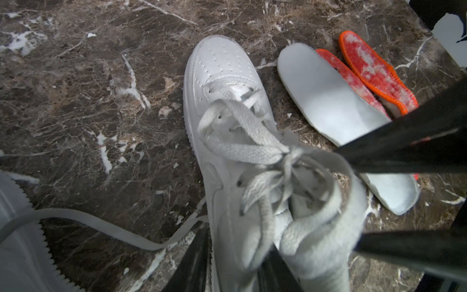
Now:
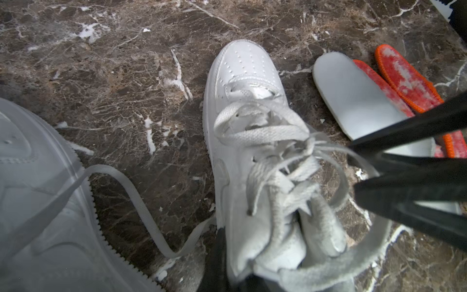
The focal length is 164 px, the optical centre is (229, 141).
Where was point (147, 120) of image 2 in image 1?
[100, 136]
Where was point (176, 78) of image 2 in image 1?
[130, 86]
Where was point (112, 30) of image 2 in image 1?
[49, 38]
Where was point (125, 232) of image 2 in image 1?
[84, 261]
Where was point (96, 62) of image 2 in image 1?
[33, 77]
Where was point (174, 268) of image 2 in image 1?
[142, 289]
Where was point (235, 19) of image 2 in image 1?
[193, 15]
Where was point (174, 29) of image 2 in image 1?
[124, 31]
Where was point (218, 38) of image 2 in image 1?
[174, 37]
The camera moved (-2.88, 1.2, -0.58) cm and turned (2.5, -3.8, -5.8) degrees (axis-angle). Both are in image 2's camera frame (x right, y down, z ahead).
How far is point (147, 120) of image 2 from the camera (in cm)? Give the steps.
Match in image 1: (100, 136)
Lens distortion: small
With the camera's turn undone = (100, 136) rotated by (-2.5, 3.8, 5.8) degrees = (118, 131)
Shift in x = 118 - 147 = -29 px
Pixels from centre = 118 - 229 = -111 px
Depth = (focal length * move right - pixels from centre * move ahead) / shift = (164 * (-2.88) - (-111) * (-0.58)) / (-29) = (-472.32 - 64.38) / (-29) = -536.7 / (-29) = 18.5 cm
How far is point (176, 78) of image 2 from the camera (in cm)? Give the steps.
Match in image 1: (130, 86)
Lens distortion: small
With the camera's turn undone = (130, 86) rotated by (-2.5, 3.8, 5.8) degrees = (151, 87)
Shift in x = 151 - 176 = -25 px
Pixels from centre = 151 - 229 = -78 px
Depth = (focal length * move right - pixels from centre * move ahead) / shift = (164 * (-2.88) - (-78) * (-0.58)) / (-25) = (-472.32 - 45.24) / (-25) = -517.56 / (-25) = 20.7 cm
